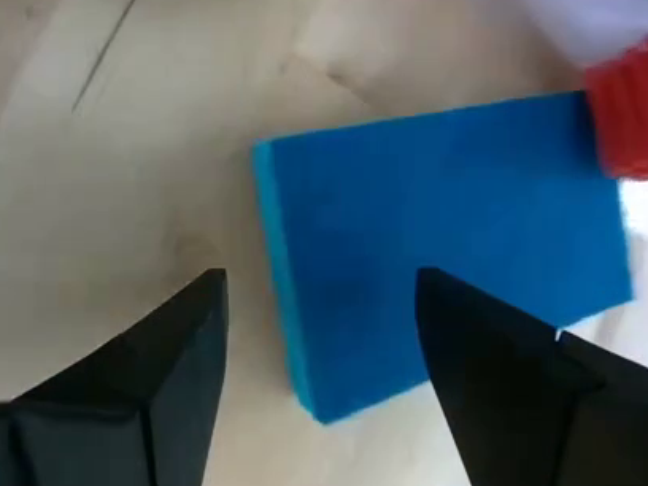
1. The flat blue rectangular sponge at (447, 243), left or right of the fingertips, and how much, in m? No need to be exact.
0.03 meters to the right.
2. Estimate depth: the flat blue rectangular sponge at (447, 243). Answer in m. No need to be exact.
Around 0.12 meters.
